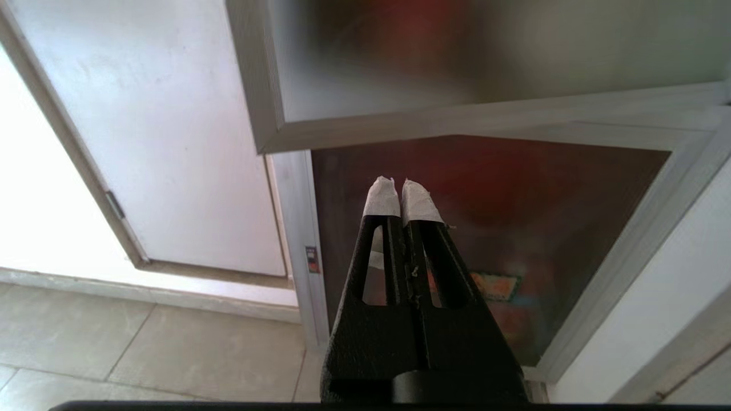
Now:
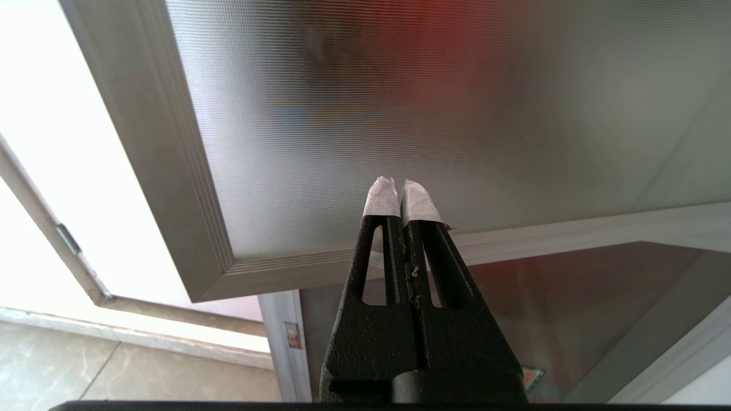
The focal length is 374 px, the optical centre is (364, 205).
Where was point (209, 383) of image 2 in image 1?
[237, 334]
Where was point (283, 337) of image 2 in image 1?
[304, 260]
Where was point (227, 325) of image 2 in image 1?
[251, 280]
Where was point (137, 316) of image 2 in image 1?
[172, 276]
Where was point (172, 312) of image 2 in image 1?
[202, 271]
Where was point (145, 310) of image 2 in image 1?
[179, 271]
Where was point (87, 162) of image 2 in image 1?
[134, 131]
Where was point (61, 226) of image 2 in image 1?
[110, 192]
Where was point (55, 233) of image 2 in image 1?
[104, 200]
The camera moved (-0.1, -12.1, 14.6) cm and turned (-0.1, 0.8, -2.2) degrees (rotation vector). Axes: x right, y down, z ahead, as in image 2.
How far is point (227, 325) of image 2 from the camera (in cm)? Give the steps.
Match in image 1: (251, 280)
Lens distortion: small
Without the rotation = (251, 280) rotated by (0.1, -0.8, 2.2) degrees = (243, 275)
Shift in y = 275 − 325 = -50 px
Pixels from centre = 275 − 205 = 70 px
Depth = (focal length × move down − pixels from centre × move ahead) / shift = (374 × (-12.1) − 70 × 14.6) / (-50) = (-4525.4 − 1022) / (-50) = -5547.4 / (-50) = 110.9 cm
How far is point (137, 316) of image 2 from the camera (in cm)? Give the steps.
Match in image 1: (172, 276)
Lens distortion: small
Without the rotation = (172, 276) rotated by (0.1, -0.8, 2.2) degrees = (163, 268)
Shift in y = 268 − 316 = -48 px
Pixels from centre = 268 − 205 = 63 px
Depth = (focal length × move down − pixels from centre × move ahead) / shift = (374 × (-12.1) − 63 × 14.6) / (-48) = (-4525.4 − 919.8) / (-48) = -5445.2 / (-48) = 113.4 cm
